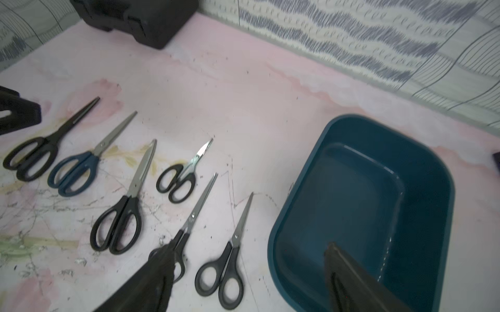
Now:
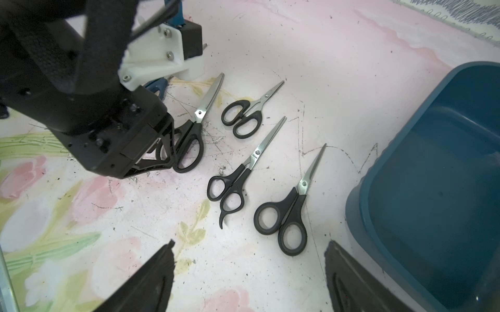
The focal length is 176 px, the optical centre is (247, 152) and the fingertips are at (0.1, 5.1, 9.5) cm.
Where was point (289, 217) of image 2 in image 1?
[227, 272]
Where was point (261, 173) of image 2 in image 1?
[199, 233]
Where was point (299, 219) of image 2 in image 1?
[235, 272]
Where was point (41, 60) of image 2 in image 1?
out of view
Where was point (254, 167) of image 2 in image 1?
[192, 230]
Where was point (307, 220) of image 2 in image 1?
[243, 269]
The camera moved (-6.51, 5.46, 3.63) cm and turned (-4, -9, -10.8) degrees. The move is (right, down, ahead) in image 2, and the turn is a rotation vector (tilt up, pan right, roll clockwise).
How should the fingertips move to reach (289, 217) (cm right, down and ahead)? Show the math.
Match in image 1: (227, 272)
Lens distortion: small
With the camera's turn undone = (227, 272) rotated by (4, 9, 10.8) degrees = (235, 250)
Shift in x = 235 - 289 = -54 px
Pixels from centre = 235 - 247 = -12 px
Depth = (focal length × move right - pixels from centre × move ahead) / shift = (176 × (-6.51) - (-12) × 3.63) / (-54) = (-1145.76 - (-43.56)) / (-54) = -1102.2 / (-54) = 20.4 cm
Right of the camera ≈ 5.0 cm
Down from the camera ≈ 7.1 cm
Offset = (right, down, depth) - fingertips = (5.0, 7.1, 20.4) - (0.1, 5.1, 9.5) = (4.9, 2.0, 10.9) cm
Between the fingers? no
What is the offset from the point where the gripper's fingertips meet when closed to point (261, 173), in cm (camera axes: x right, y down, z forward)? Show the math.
Match in image 1: (199, 233)
Lens distortion: small
With the camera's turn undone = (199, 233) rotated by (4, 9, 10.8) degrees = (216, 209)
Shift in x = 216 - 261 = -45 px
Pixels from centre = 216 - 247 = -31 px
Depth = (focal length × move right - pixels from centre × move ahead) / shift = (176 × (-6.51) - (-31) × 3.63) / (-45) = (-1145.76 - (-112.53)) / (-45) = -1033.23 / (-45) = 23.0 cm
Right of the camera ≈ 1.8 cm
Down from the camera ≈ 2.5 cm
Offset = (right, down, depth) - fingertips = (1.8, 2.5, 23.0) - (0.1, 5.1, 9.5) = (1.7, -2.6, 13.5) cm
Between the fingers? no
